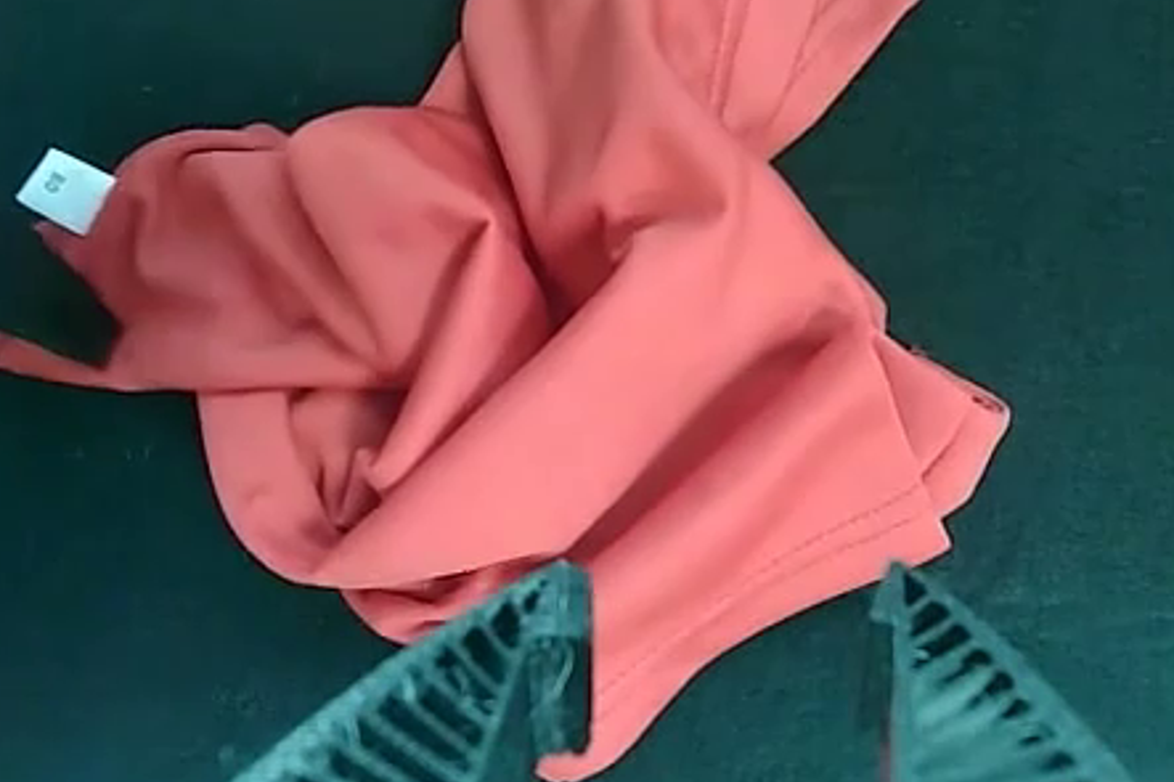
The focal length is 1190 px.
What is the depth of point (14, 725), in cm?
27.4
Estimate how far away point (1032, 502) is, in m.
0.310
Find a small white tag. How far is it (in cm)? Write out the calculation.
Pixel: (67, 189)
Opposite edges: (33, 174), (99, 208)
Apparent size = √((99 - 33)² + (208 - 174)²) = 74 px
Physical size ≈ 1.8 cm
Distance = focal length × physical size / apparent size = 1190 × 1.8 / 74 = 28.9 cm
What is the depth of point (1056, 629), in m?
0.303
